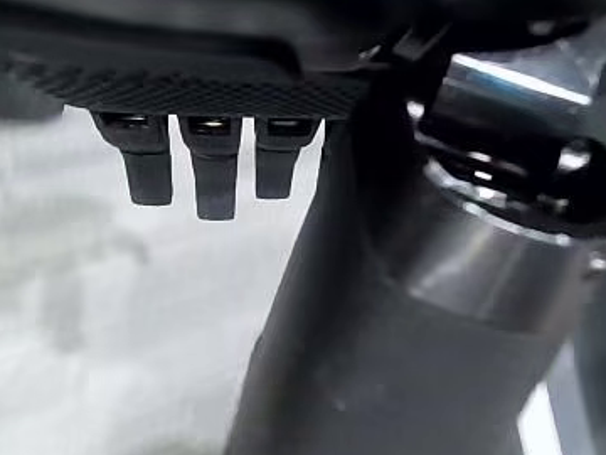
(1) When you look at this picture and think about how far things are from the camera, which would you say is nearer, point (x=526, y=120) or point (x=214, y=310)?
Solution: point (x=526, y=120)
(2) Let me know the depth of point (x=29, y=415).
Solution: 18.5 inches
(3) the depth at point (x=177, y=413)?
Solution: 20.6 inches
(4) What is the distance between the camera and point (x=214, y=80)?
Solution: 2.6 inches
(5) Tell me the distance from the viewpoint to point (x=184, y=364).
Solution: 20.7 inches
